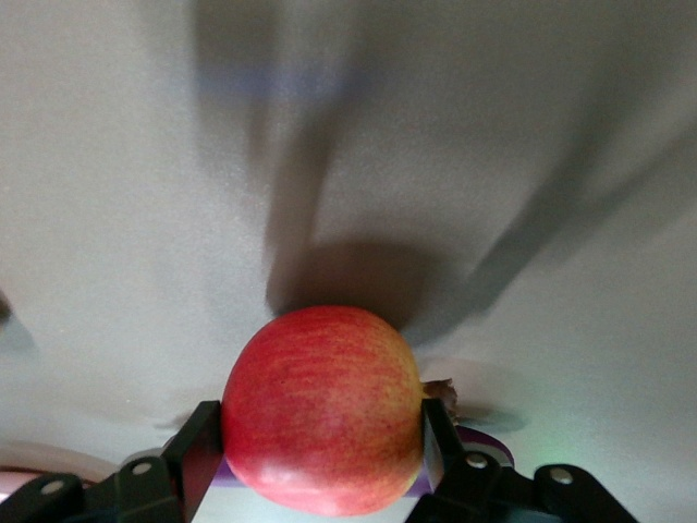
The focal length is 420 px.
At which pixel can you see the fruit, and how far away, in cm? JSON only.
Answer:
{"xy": [322, 403], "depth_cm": 12.9}

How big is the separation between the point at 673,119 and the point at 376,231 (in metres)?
0.084

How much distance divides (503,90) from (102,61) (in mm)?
101

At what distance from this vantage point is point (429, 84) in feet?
0.335

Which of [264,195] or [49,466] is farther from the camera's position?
[49,466]

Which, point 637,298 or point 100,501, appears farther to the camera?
point 637,298

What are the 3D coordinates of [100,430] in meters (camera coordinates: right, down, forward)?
(-0.193, 0.129, 0.322)

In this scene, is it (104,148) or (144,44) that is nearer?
(144,44)

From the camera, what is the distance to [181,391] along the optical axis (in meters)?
0.251

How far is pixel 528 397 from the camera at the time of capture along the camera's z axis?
0.212 meters

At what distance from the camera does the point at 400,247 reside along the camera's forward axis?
144 millimetres

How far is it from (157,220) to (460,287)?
0.111 m

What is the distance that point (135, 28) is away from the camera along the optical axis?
0.326 feet

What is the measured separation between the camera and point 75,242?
160 millimetres

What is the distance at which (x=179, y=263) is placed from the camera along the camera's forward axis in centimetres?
16.3

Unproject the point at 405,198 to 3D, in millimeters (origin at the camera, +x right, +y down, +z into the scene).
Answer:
(17, -20, 129)

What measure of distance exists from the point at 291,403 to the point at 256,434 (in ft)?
0.051

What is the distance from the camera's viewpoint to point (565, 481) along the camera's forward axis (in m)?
0.099
